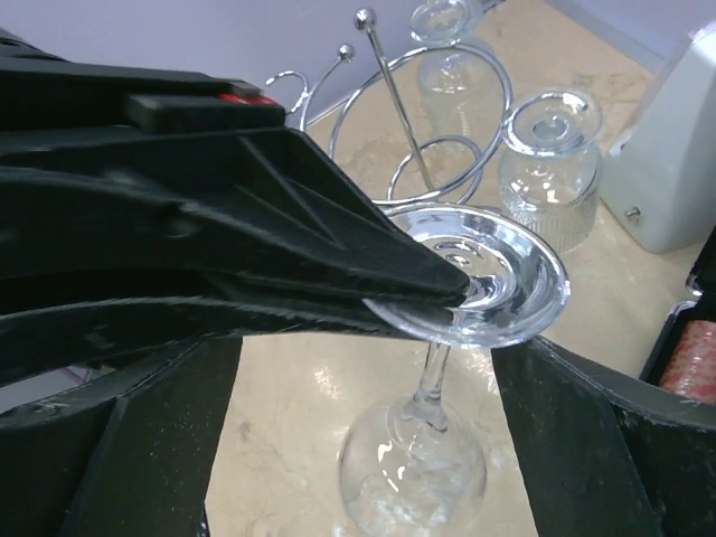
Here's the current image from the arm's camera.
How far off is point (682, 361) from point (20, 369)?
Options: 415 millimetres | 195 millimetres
415 millimetres

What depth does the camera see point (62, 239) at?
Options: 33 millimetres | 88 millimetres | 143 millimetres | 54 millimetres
88 millimetres

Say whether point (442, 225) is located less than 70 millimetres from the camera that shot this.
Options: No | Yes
No

